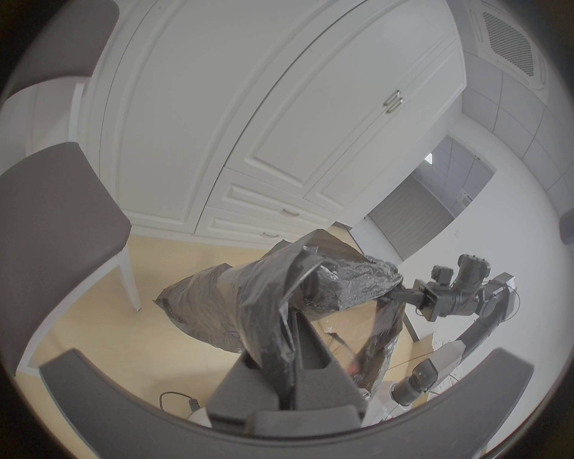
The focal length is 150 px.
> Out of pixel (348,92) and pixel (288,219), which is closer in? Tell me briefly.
Going with pixel (348,92).
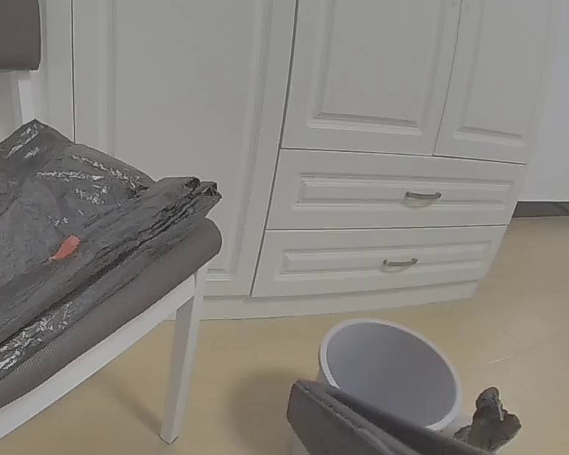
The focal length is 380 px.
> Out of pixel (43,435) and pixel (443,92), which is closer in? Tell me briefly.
Going with pixel (43,435).
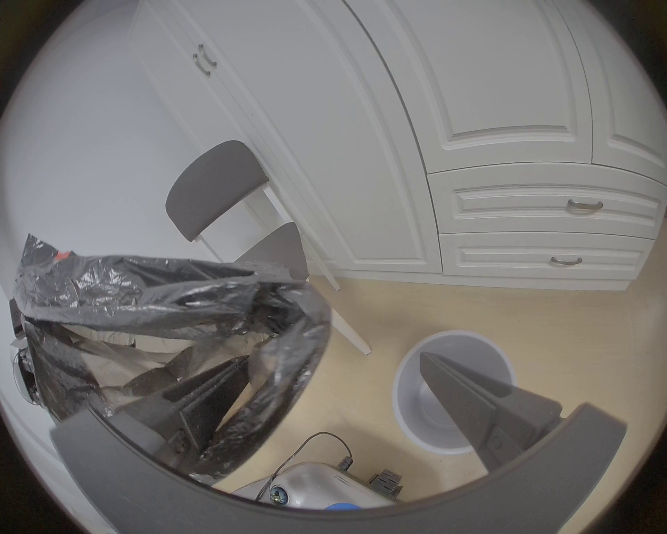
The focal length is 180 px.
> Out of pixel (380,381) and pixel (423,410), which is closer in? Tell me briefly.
Going with pixel (423,410).
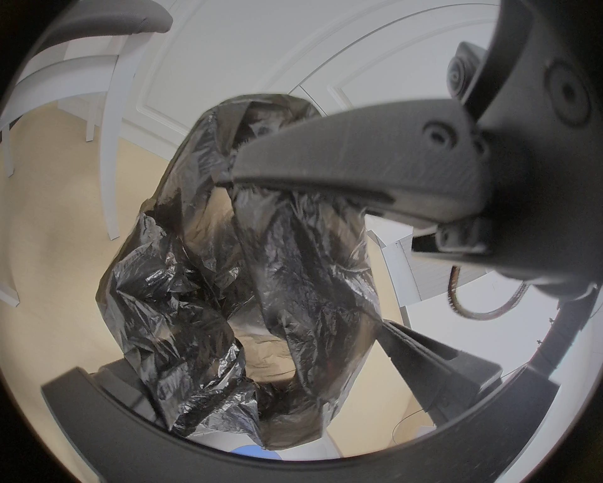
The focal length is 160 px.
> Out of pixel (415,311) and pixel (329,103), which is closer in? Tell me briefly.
Going with pixel (329,103).
